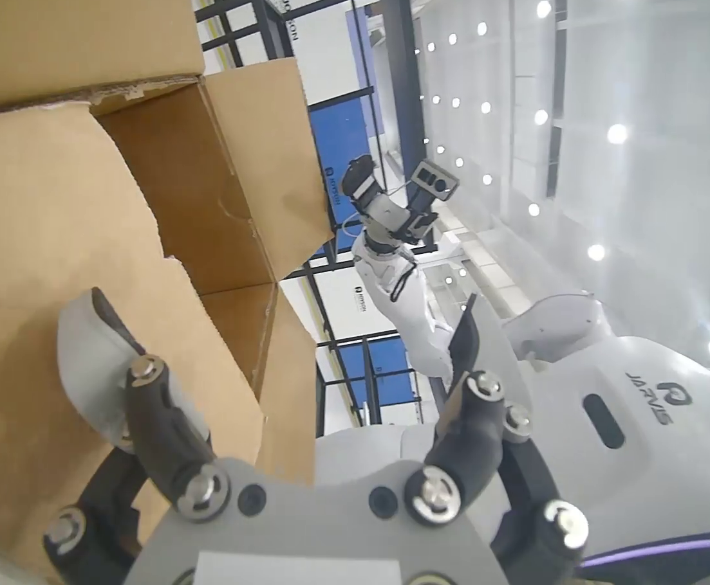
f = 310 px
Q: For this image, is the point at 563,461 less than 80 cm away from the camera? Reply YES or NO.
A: YES
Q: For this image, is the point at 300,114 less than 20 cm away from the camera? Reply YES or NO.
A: NO
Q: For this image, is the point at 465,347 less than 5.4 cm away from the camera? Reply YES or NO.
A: NO
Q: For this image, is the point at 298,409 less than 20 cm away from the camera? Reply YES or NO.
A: NO
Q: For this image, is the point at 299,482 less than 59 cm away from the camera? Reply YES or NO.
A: YES
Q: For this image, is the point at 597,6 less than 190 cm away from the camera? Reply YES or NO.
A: NO
